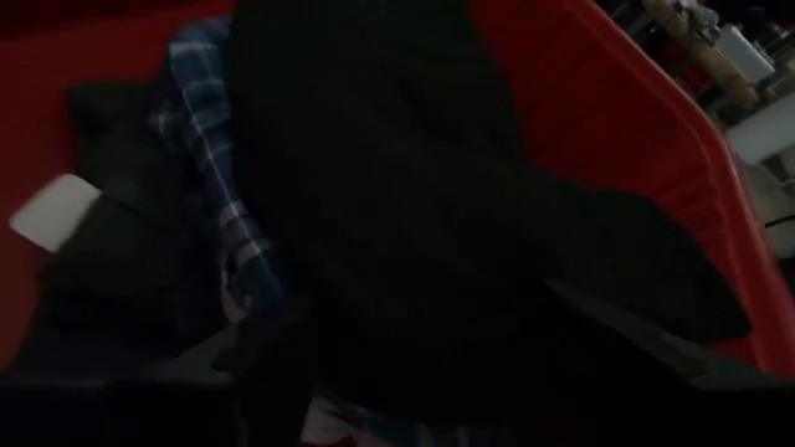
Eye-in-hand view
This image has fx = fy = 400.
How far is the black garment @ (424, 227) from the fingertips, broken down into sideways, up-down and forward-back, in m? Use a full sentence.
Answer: In the end effector's own frame, reaching the black garment @ (424, 227) takes a move of 0.003 meters left, 0.013 meters up and 0.019 meters forward.
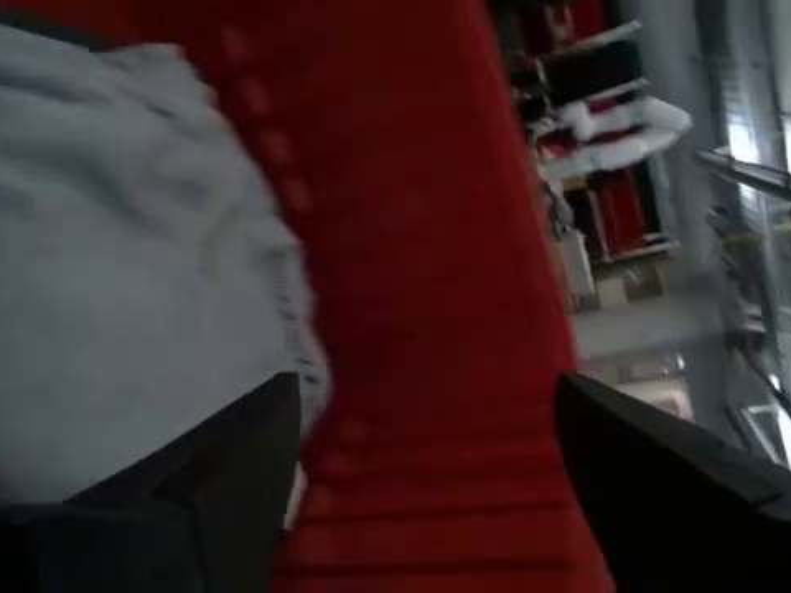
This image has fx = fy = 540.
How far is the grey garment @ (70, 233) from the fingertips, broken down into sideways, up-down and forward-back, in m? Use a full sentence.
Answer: In the end effector's own frame, reaching the grey garment @ (70, 233) takes a move of 0.102 meters left, 0.021 meters up and 0.056 meters forward.
